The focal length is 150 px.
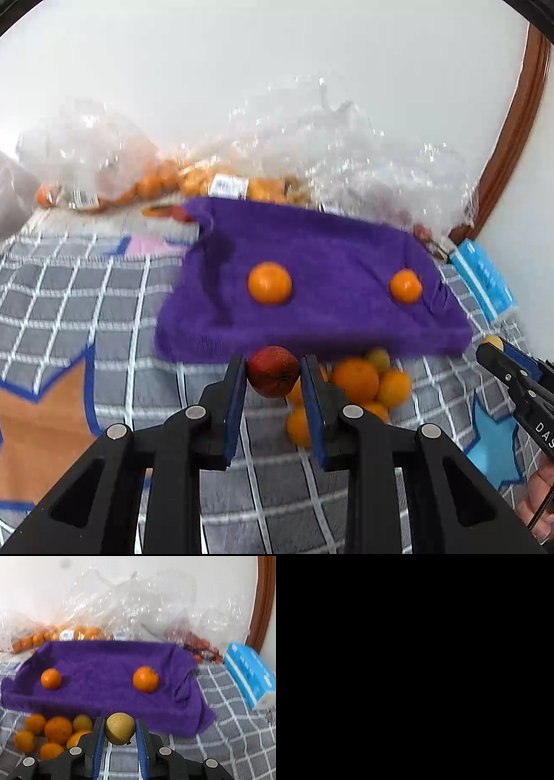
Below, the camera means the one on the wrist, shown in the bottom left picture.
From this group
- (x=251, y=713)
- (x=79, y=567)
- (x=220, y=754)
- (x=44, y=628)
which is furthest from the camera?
(x=44, y=628)

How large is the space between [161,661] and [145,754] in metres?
0.276

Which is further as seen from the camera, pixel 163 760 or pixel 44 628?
pixel 44 628

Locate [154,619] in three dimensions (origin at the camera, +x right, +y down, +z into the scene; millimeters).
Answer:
(40, -113, 348)

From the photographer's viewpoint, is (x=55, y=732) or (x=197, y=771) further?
(x=55, y=732)

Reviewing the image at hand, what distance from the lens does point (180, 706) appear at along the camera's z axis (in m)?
0.240

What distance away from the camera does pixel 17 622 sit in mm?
324

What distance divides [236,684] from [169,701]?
0.536 ft

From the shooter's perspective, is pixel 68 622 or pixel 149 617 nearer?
pixel 149 617

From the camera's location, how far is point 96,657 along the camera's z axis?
35.8 centimetres

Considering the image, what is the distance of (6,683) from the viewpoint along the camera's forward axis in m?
0.210

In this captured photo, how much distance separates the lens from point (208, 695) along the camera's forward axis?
0.275 metres

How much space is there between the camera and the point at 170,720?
0.650 feet

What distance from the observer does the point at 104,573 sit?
408 millimetres

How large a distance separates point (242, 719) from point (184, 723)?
0.124 meters

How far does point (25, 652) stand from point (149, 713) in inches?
16.89

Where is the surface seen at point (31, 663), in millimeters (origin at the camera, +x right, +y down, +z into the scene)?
(-228, -15, 278)

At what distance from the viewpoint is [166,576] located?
0.414 metres

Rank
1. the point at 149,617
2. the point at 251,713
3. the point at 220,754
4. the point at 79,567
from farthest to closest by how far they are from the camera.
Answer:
1. the point at 79,567
2. the point at 149,617
3. the point at 251,713
4. the point at 220,754

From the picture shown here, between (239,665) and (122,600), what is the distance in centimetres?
32.7

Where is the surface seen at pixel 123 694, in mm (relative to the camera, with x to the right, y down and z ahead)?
(-25, 46, 264)

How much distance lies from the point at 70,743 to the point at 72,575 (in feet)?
1.578

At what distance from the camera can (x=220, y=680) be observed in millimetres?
300
